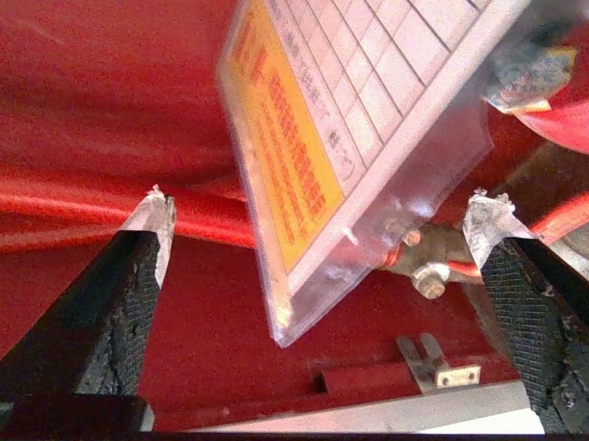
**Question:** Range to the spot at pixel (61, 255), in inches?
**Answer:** 9.4

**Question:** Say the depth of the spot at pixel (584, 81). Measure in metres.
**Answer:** 0.116

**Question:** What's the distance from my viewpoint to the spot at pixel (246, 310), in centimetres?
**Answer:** 26.8

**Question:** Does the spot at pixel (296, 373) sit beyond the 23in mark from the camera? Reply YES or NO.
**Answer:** NO

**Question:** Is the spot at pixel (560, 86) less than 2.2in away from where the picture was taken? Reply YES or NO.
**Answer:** NO

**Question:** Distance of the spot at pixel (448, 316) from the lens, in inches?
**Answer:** 13.7

